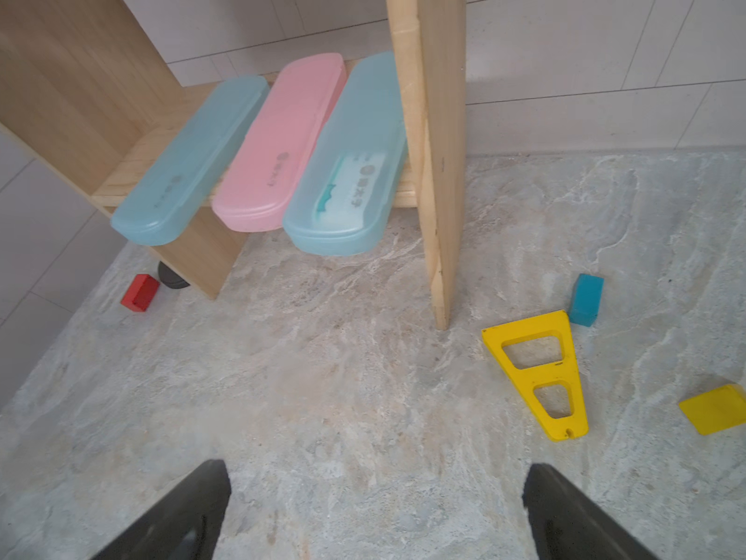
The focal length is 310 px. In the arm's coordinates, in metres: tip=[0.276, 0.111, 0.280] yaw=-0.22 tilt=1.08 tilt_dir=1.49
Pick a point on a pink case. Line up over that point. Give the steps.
Pink case: pixel (259, 183)
Going straight down, the gripper lands at: (445, 509)
Gap right in the image ≈ -0.104 m
Gap up in the image ≈ 0.196 m
Image right, in the arm's axes = (cos(yaw), sin(yaw)) = (cos(-0.22), sin(-0.22)) = (0.976, -0.218)
Image up, in the arm's axes = (-sin(yaw), cos(yaw)) = (0.218, 0.976)
Move = gap right × image right + gap up × image up = -0.104 × (0.976, -0.218) + 0.196 × (0.218, 0.976) = (-0.059, 0.214) m
Target = tip + move = (0.276, 0.111) + (-0.059, 0.214) = (0.217, 0.325) m
Distance to move = √((-0.059)² + 0.214²) = 0.222 m
Lined up before moving (within 0.02 m)? 0.222 ≥ 0.02, so no
